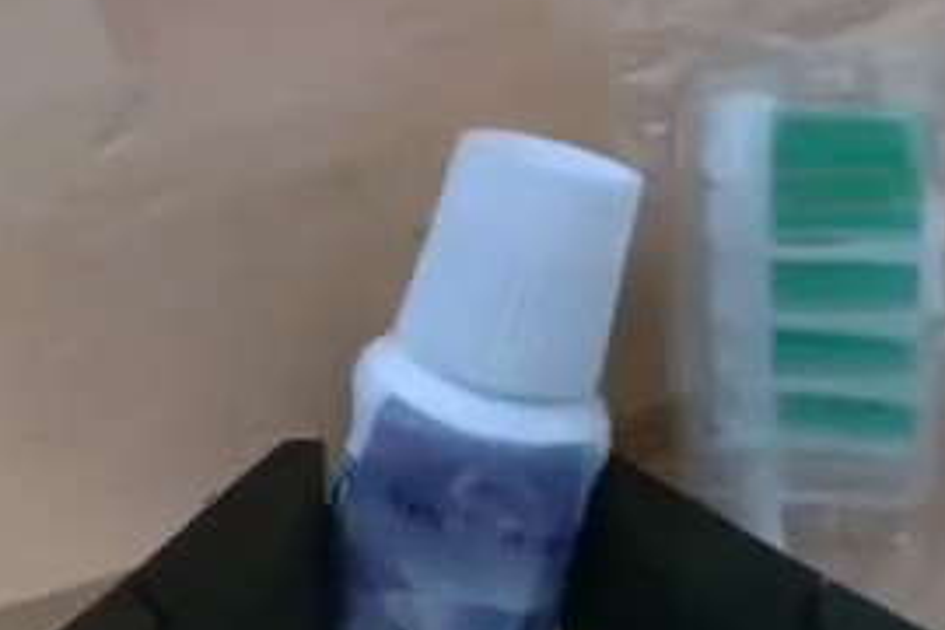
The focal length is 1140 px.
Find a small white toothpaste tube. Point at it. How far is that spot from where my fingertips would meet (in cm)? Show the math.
Where the fingertips would meet: at (443, 503), depth ≈ 11.0 cm
Small white toothpaste tube: at (481, 418), depth ≈ 8.7 cm
Forward = object depth - fingertip depth = 8.7 - 11.0 = -2.3 cm
Right of the fingertips ≈ 0.1 cm
Down from the fingertips ≈ -1.0 cm
Straight-line distance = √(forward² + right² + down²) = √((-2.3)² + 0.1² + (-1.0)²) = 2.5 cm
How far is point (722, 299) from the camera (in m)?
0.104
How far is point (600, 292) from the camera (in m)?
0.089
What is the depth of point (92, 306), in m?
0.113
